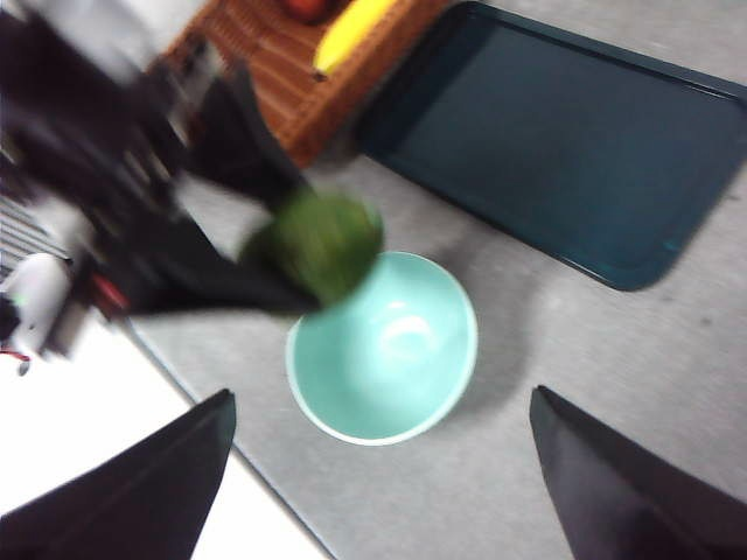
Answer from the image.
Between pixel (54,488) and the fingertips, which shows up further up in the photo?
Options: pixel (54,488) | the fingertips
the fingertips
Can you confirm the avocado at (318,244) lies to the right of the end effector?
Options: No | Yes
No
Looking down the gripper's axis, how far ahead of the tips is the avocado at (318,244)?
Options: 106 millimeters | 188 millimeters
106 millimeters
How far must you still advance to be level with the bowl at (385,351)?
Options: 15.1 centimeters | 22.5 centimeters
22.5 centimeters
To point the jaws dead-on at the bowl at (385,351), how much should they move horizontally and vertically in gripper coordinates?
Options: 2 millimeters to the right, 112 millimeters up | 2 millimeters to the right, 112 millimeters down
2 millimeters to the right, 112 millimeters down
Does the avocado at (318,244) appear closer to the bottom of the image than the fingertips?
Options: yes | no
no
